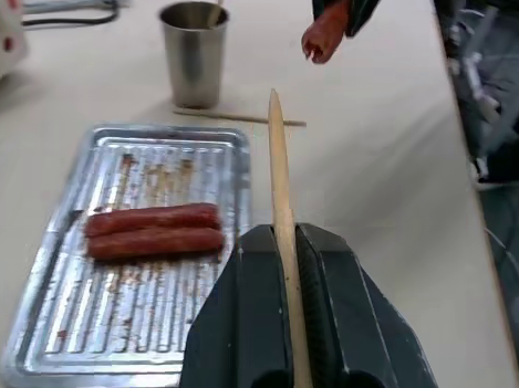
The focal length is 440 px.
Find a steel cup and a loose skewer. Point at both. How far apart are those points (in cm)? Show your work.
Steel cup: at (193, 53), depth ≈ 37.0 cm
Loose skewer: at (237, 116), depth ≈ 41.3 cm
Offset across the image ≈ 5.8 cm
Depth offset = 41.3 − 37.0 = 4.3 cm
Total distance = √(offset across the image² + depth offset²) = √(5.8² + 4.3²) = 7.2 cm
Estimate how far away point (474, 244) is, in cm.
31.6
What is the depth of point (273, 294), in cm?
6.9
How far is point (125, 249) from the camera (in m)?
0.273
